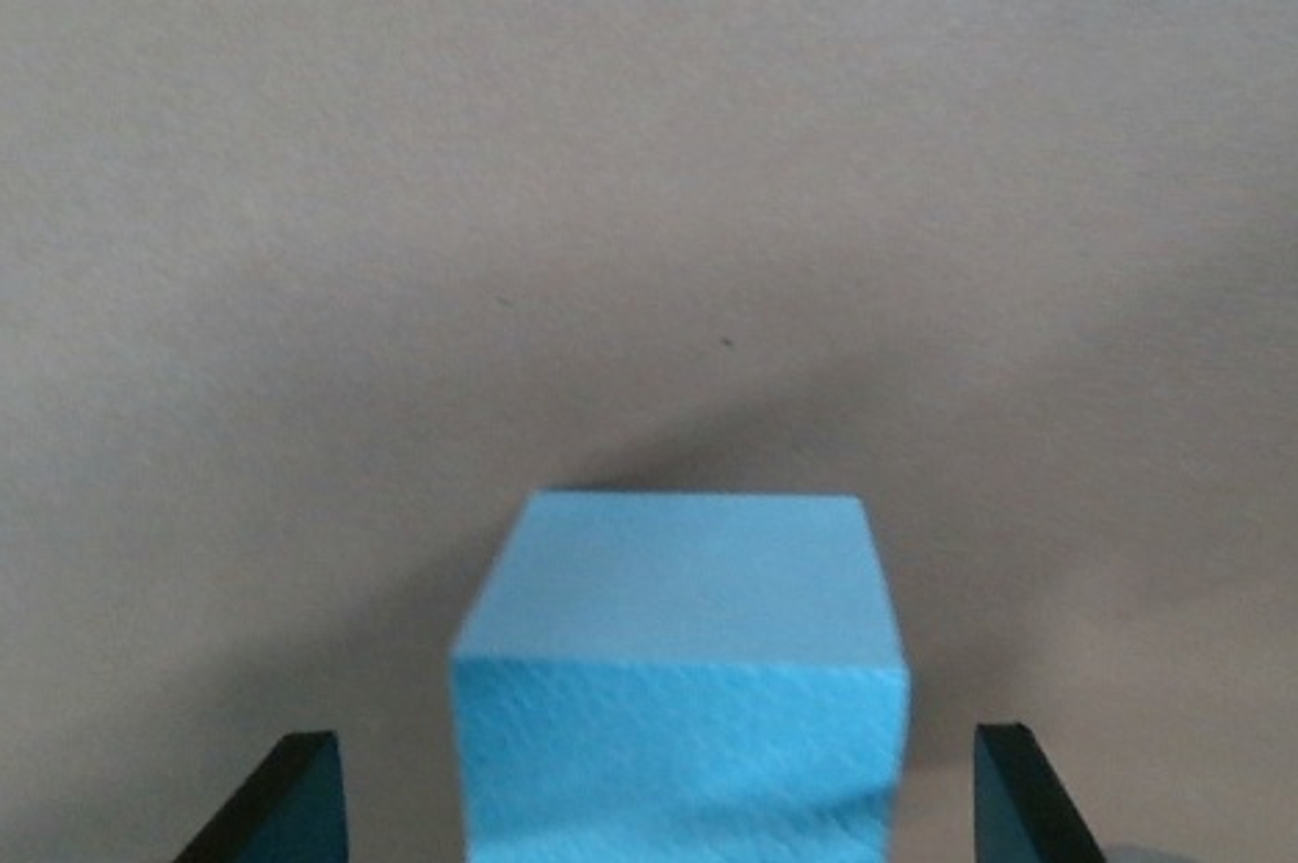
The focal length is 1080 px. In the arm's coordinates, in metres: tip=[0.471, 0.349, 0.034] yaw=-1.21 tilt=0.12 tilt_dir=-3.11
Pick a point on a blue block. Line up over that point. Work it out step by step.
Blue block: at (684, 684)
Spot straight below the gripper: (661, 748)
Offset right in the image ~ 0.006 m
Offset up in the image ~ 0.027 m
Image right, in the arm's axes = (cos(yaw), sin(yaw)) = (cos(-1.21), sin(-1.21)) = (0.353, -0.936)
Image up, in the arm's axes = (-sin(yaw), cos(yaw)) = (0.936, 0.353)
Move = offset right * image right + offset up * image up = 0.006 * (0.353, -0.936) + 0.027 * (0.936, 0.353) = (0.027, 0.004) m
New position = tip + move = (0.471, 0.349) + (0.027, 0.004) = (0.498, 0.353) m
Distance to move = sqrt(0.027**2 + 0.004**2) = 0.027 m
Lined up before moving (within 0.02 m)? 0.027 >= 0.02, so no
